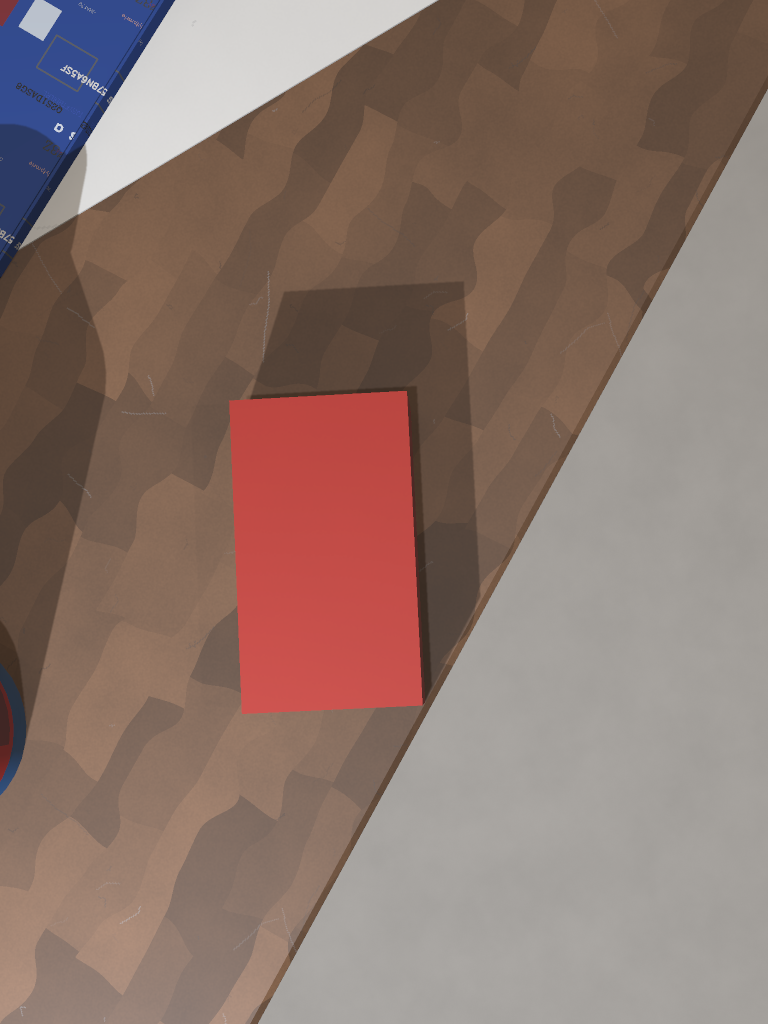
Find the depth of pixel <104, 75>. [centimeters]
52.4 cm
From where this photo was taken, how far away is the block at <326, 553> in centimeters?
48.4 cm
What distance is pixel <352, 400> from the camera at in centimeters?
48.7 cm
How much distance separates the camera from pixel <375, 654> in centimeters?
48.1 cm
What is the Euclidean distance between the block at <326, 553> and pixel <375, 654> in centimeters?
3.3 cm
